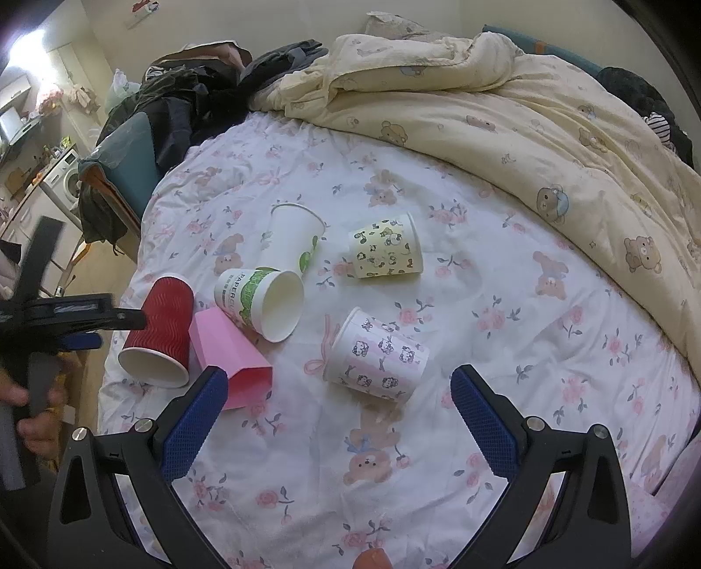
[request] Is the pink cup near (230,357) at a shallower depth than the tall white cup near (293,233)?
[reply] Yes.
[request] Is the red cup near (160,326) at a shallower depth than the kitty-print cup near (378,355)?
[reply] No.
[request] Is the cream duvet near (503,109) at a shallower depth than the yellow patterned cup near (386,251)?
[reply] No.
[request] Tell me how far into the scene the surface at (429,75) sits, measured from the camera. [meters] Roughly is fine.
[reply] 0.35 meters.
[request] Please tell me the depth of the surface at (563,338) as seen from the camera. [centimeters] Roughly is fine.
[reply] 21 centimeters.
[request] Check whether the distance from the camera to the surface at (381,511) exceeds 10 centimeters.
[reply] Yes.
